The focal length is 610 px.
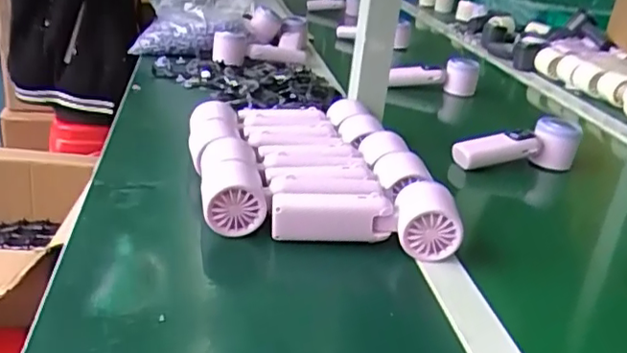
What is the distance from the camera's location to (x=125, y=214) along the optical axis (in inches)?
22.80

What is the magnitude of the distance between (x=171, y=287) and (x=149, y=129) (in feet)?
1.208

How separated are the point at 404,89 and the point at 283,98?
0.820 ft

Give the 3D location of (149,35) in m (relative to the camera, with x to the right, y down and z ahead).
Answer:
(-0.284, -0.242, 1.061)

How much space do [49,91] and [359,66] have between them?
3.220 feet

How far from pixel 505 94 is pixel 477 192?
606mm

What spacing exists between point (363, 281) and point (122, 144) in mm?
355

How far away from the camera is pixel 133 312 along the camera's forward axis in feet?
1.468

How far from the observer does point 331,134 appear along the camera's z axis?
69.1 cm

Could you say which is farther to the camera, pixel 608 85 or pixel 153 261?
pixel 608 85

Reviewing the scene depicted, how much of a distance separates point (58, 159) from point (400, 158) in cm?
79.3

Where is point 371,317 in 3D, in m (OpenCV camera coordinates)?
(0.053, 0.129, 0.559)

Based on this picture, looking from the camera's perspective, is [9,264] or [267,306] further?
[9,264]

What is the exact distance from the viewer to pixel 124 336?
0.424 metres

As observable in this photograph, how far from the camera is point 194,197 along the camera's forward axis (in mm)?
632

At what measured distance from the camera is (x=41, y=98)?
1471 millimetres

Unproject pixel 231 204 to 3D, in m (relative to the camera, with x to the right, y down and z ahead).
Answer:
(-0.072, 0.025, 0.537)

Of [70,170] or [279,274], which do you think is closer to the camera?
[279,274]

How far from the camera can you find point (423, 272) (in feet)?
1.765

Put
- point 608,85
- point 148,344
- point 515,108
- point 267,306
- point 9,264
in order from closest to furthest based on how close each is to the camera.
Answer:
point 148,344
point 267,306
point 9,264
point 608,85
point 515,108

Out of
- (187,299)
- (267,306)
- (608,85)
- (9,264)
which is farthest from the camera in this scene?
(608,85)

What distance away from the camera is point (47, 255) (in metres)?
0.824

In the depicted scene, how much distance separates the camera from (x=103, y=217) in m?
0.565
